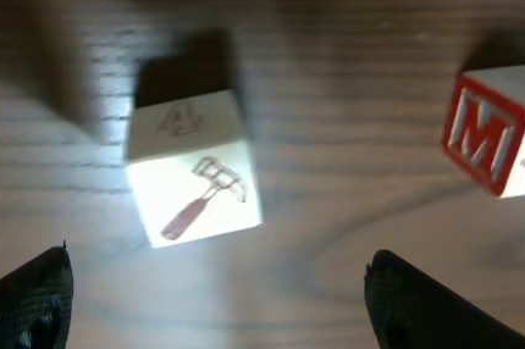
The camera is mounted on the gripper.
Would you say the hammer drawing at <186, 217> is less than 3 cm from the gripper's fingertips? Yes
